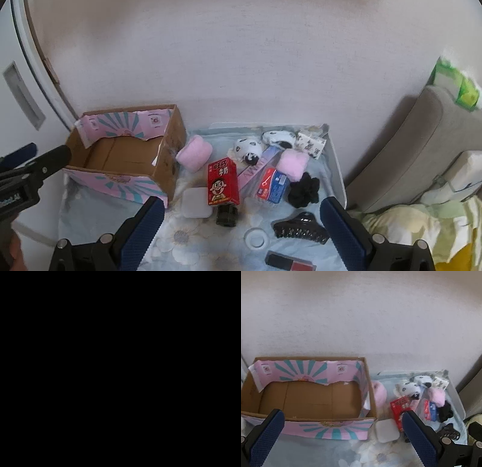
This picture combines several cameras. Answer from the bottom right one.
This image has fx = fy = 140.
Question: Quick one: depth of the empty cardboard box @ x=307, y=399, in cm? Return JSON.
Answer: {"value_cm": 35.9}

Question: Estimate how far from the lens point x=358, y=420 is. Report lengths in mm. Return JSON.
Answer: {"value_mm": 256}

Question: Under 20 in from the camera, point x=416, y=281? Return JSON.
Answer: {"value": true}

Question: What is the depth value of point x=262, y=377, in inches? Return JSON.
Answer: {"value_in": 13.4}

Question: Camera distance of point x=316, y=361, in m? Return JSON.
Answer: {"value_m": 0.351}

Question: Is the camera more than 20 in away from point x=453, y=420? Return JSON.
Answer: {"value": false}

